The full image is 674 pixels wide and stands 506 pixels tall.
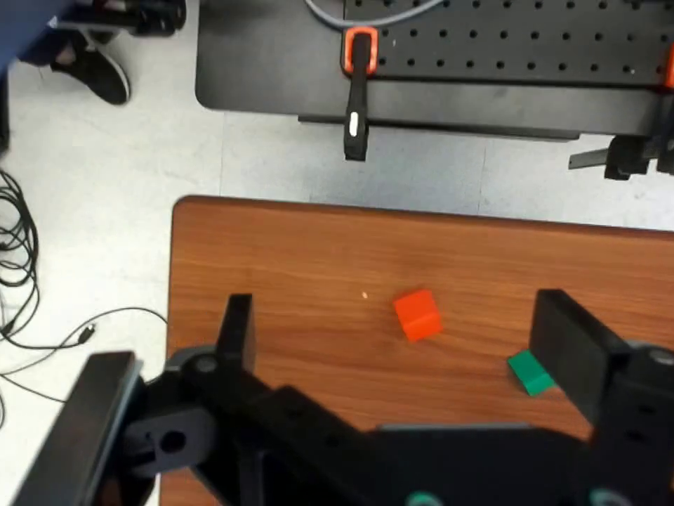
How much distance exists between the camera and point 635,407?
0.318 feet

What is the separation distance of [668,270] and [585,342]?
0.397m

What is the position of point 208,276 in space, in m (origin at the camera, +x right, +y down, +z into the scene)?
(-0.127, 0.023, 0.504)

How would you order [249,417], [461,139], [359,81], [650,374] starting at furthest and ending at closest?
1. [461,139]
2. [359,81]
3. [650,374]
4. [249,417]

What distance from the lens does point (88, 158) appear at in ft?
4.246

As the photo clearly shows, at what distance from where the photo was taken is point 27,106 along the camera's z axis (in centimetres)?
129.2

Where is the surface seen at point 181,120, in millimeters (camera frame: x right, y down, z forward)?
(-386, -328, 1259)

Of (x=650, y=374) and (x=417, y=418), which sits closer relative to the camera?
(x=650, y=374)

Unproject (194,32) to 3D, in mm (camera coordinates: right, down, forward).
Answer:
(-344, -531, 1228)

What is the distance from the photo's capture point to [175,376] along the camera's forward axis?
111mm

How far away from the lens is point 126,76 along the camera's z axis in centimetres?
125.2

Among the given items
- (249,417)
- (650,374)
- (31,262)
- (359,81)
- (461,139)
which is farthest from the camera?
(31,262)

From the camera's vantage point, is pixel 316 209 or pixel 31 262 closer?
pixel 316 209

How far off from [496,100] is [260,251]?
0.261 metres

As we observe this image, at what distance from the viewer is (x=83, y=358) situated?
4.477ft

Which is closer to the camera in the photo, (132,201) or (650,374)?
(650,374)

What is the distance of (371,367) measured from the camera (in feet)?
1.623

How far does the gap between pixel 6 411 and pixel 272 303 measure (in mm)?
1313

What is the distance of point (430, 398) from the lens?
492mm

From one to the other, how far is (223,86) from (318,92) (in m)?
0.097

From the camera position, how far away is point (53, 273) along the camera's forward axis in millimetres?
1346

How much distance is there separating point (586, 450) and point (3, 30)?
0.274 meters

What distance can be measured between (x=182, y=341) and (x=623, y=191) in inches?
41.73
